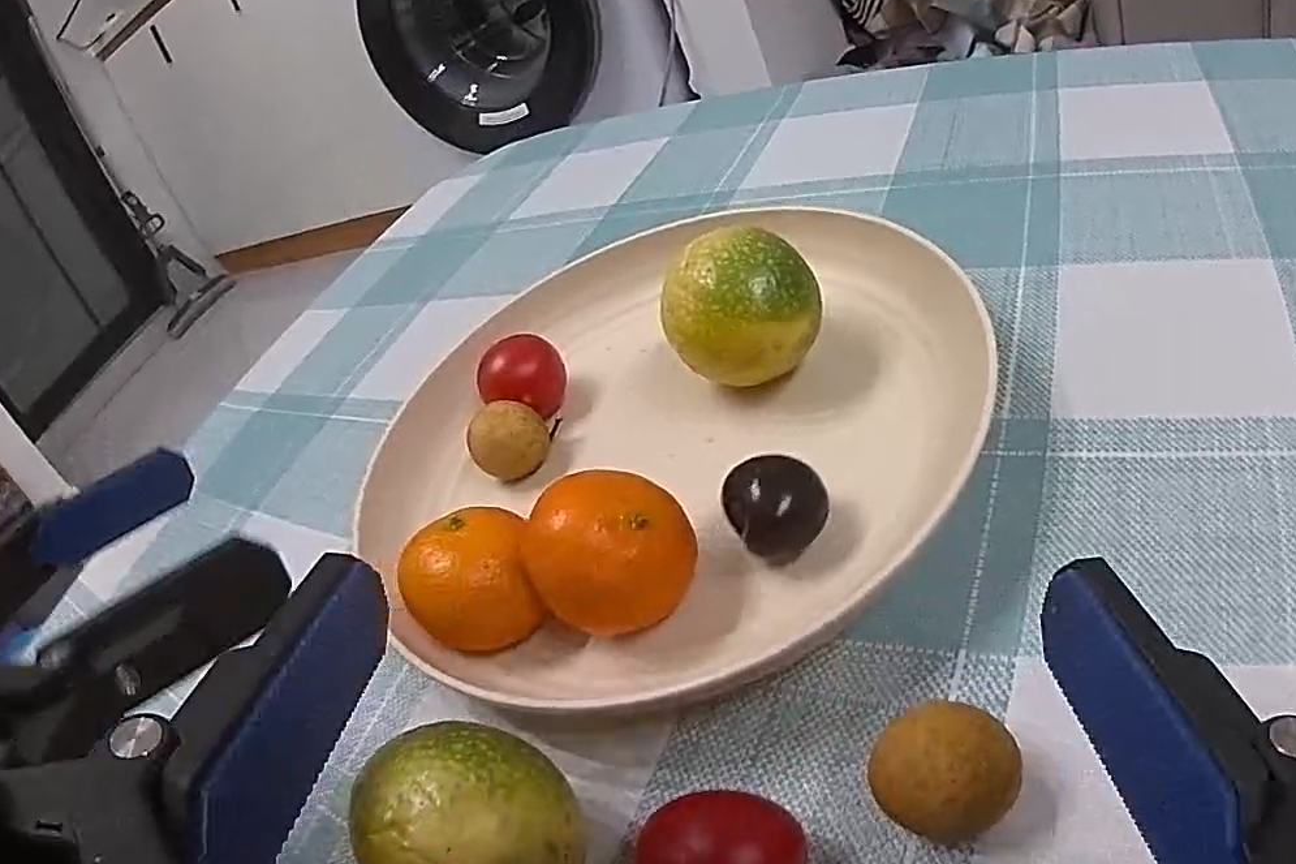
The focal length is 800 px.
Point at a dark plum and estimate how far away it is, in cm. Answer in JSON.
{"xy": [775, 508], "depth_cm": 18.3}
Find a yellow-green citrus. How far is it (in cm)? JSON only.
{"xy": [743, 305], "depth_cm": 22.0}
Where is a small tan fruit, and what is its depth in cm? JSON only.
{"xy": [507, 437], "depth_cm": 24.1}
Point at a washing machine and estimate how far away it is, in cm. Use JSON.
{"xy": [468, 17], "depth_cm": 142.4}
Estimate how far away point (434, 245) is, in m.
0.460
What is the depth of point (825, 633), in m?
0.151
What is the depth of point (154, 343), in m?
2.035
